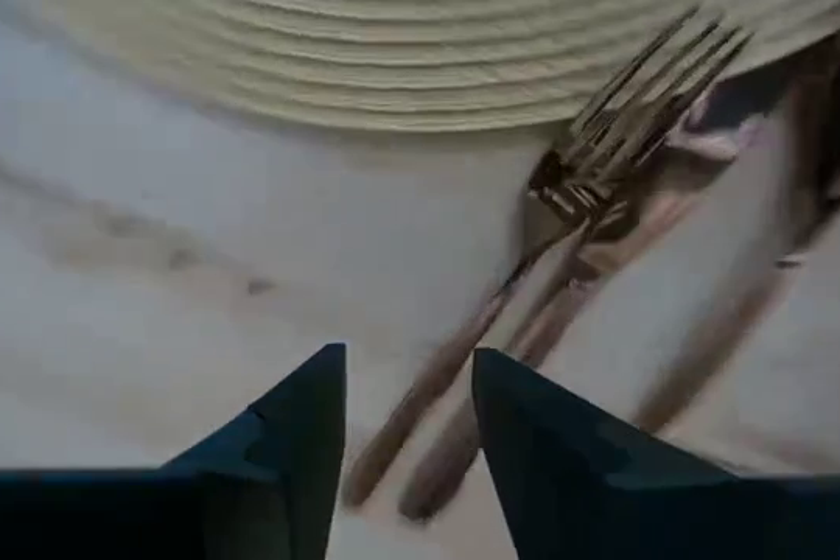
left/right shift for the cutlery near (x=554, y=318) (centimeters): right 4.5
